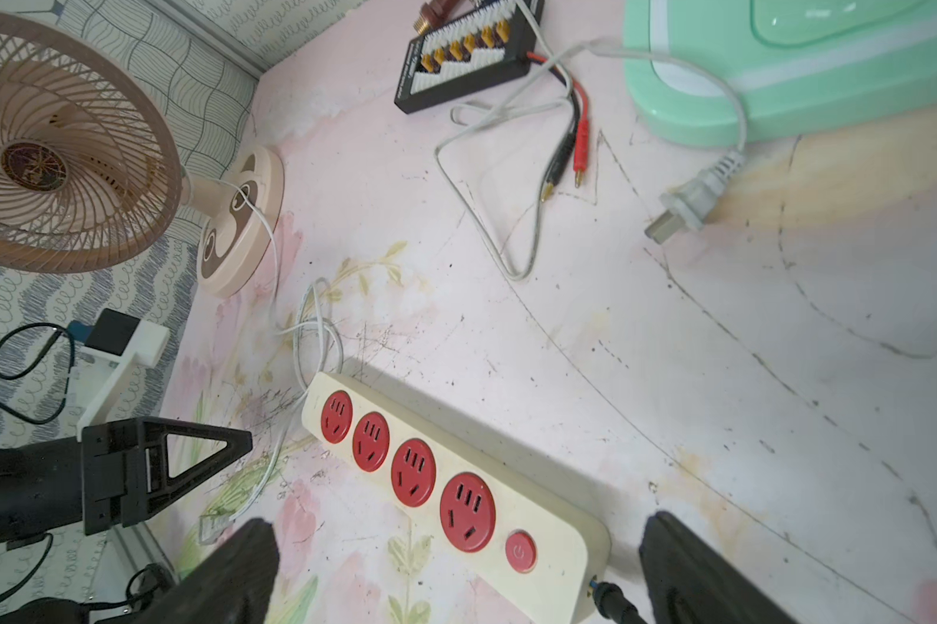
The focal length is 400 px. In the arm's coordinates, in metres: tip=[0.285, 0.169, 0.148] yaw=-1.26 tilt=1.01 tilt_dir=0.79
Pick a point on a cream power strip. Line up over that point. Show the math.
Cream power strip: pixel (532, 544)
Going straight down, the gripper lands at: (621, 508)
Error right in the picture ≈ -0.036 m
Error up in the picture ≈ -0.015 m
Picture right, in the arm's axes = (cos(yaw), sin(yaw)) = (cos(-1.26), sin(-1.26)) = (0.306, -0.952)
Picture up, in the arm's axes = (-sin(yaw), cos(yaw)) = (0.952, 0.306)
Move = error right × picture right + error up × picture up = -0.036 × (0.306, -0.952) + (-0.015) × (0.952, 0.306) = (-0.025, 0.030) m
New position = tip + move = (0.285, 0.169) + (-0.025, 0.030) = (0.260, 0.199) m
Length of the move = √((-0.025)² + 0.030²) = 0.039 m
Already lined up (within 0.02 m)? 0.039 ≥ 0.02, so no
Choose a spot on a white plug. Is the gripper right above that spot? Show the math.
White plug: pixel (693, 201)
Going straight down, the gripper lands at: (621, 508)
Error right in the picture ≈ 0.060 m
Error up in the picture ≈ 0.129 m
Picture right, in the arm's axes = (cos(yaw), sin(yaw)) = (cos(-1.26), sin(-1.26)) = (0.306, -0.952)
Picture up, in the arm's axes = (-sin(yaw), cos(yaw)) = (0.952, 0.306)
Move = error right × picture right + error up × picture up = 0.060 × (0.306, -0.952) + 0.129 × (0.952, 0.306) = (0.141, -0.018) m
New position = tip + move = (0.285, 0.169) + (0.141, -0.018) = (0.426, 0.151) m
Length of the move = √(0.141² + (-0.018)²) = 0.142 m
Lined up (within 0.02 m)? 0.142 ≥ 0.02, so no
